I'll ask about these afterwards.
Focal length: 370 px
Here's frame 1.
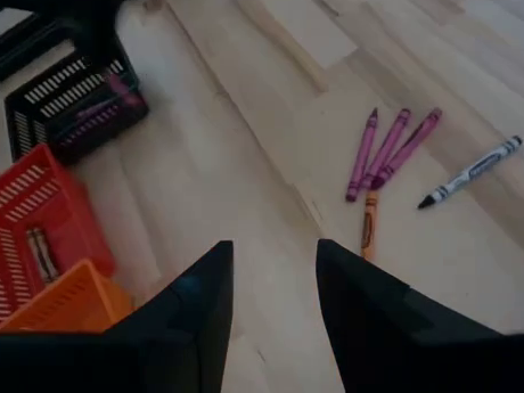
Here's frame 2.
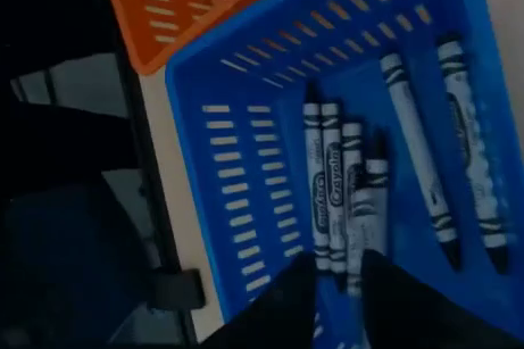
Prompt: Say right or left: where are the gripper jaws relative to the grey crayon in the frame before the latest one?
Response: Left.

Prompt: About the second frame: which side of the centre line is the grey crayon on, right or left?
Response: Right.

